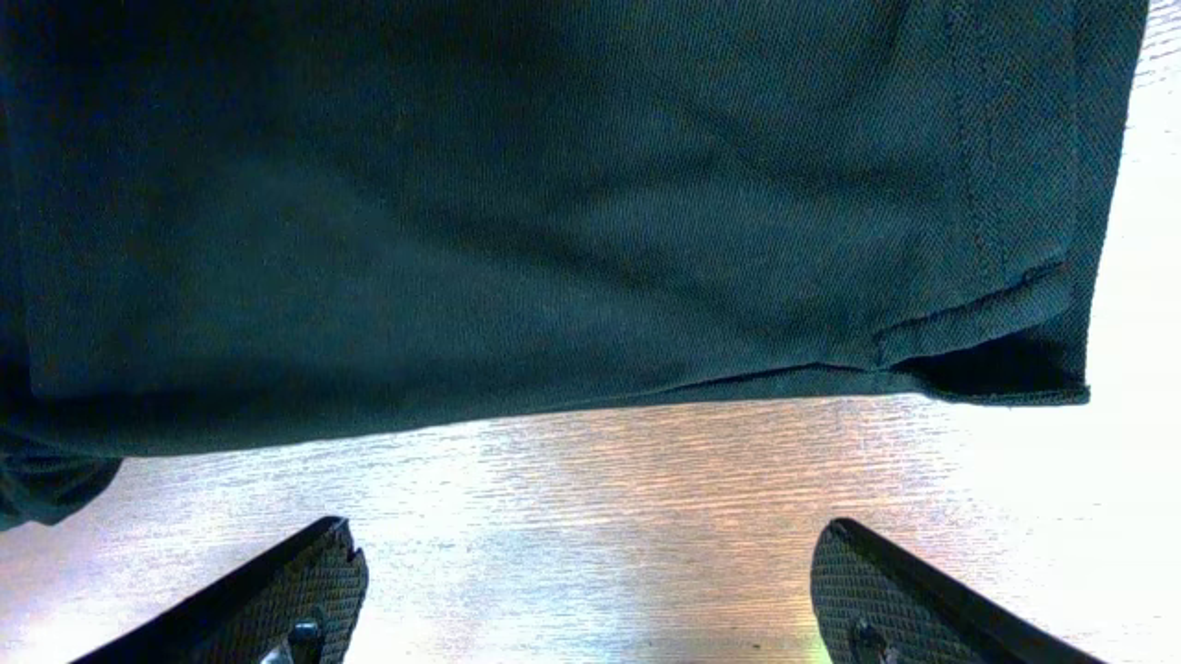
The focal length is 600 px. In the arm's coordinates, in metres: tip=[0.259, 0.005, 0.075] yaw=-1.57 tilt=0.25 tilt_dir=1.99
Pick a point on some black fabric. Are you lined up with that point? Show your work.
Black fabric: at (392, 214)
Where the gripper would land: (654, 310)
Error right in the image: about -0.078 m
Error up in the image: about 0.020 m
Image right, in the arm's axes = (cos(yaw), sin(yaw)) = (cos(-1.57), sin(-1.57)) = (0.001, -1.000)
Image up, in the arm's axes = (-sin(yaw), cos(yaw)) = (1.000, 0.001)
Move = error right * image right + error up * image up = -0.078 * (0.001, -1.000) + 0.020 * (1.000, 0.001) = (0.020, 0.078) m
Target = tip + move = (0.259, 0.005) + (0.020, 0.078) = (0.279, 0.083) m
Length of the move = sqrt(0.020^2 + 0.078^2) = 0.081 m
Lined up (within 0.02 m)? 0.081 >= 0.02, so no
